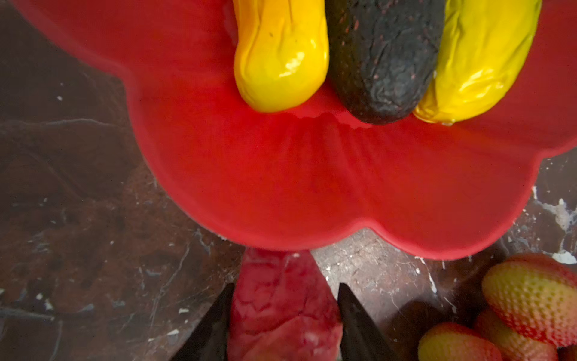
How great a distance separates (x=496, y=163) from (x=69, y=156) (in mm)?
204

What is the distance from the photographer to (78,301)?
9.9cm

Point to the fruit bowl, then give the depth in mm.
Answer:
(312, 203), 78 mm

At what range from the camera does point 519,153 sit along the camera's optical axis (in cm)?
9.3

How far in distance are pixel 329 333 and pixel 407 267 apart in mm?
88

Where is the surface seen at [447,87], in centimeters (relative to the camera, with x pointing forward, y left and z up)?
(9.4, -7.4, 4.0)

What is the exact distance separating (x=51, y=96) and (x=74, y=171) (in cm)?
3.5

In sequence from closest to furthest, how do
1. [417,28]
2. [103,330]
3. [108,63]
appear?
[108,63]
[417,28]
[103,330]

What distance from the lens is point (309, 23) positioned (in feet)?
0.247

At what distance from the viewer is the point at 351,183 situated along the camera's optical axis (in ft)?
0.299

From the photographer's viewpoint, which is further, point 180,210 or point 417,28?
point 180,210

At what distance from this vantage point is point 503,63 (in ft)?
0.283

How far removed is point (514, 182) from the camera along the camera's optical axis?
8.8 centimetres

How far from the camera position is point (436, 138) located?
0.113m

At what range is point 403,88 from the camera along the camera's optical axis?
3.27 inches

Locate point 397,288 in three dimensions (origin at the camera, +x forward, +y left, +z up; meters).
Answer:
(0.132, -0.071, -0.066)

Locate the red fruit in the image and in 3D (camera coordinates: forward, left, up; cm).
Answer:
[281, 315], at (7.2, 0.2, -4.5)

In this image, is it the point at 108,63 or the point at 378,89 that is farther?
the point at 378,89

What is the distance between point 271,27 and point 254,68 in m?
0.014
